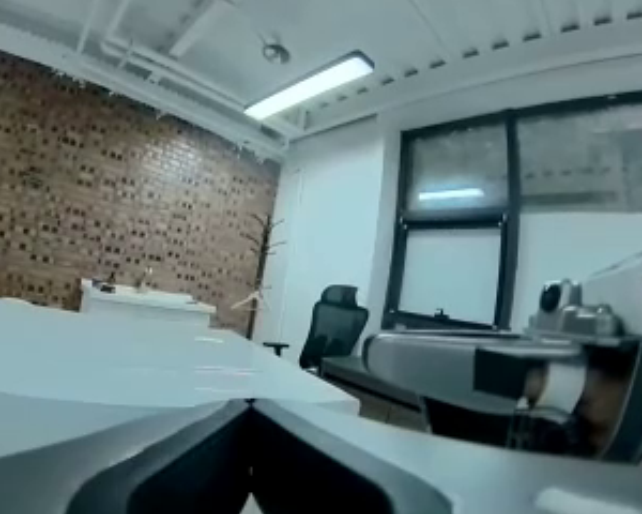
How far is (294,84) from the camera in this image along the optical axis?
212.6 cm

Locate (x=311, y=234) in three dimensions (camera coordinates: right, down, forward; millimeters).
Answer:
(-91, -220, 3152)

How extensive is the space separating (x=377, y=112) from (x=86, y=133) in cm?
253.0

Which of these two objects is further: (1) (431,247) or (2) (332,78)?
(1) (431,247)

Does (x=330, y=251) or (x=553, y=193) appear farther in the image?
(x=330, y=251)

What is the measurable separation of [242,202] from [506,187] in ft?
7.962

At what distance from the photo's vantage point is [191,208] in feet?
9.359

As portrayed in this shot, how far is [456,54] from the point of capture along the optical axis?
2.206 metres

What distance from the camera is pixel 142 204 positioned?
2.490 metres

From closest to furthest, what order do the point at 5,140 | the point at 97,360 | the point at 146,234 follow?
1. the point at 97,360
2. the point at 5,140
3. the point at 146,234

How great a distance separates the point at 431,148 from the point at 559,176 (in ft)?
3.567

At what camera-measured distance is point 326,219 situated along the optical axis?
307.2cm

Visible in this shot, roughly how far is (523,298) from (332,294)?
140.3 centimetres

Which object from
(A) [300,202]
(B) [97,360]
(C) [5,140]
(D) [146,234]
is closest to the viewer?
(B) [97,360]

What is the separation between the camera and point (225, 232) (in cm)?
313.8

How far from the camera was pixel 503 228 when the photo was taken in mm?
2285

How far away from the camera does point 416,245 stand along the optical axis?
9.133 feet

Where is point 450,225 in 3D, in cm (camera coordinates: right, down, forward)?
(106.2, -24.9, 261.8)

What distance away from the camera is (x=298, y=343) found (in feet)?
9.857

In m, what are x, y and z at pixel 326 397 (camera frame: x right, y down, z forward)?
(0.007, 0.125, 0.277)

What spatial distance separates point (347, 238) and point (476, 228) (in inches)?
41.80

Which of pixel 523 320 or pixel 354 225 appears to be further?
pixel 354 225

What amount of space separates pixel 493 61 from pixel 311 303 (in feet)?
8.142
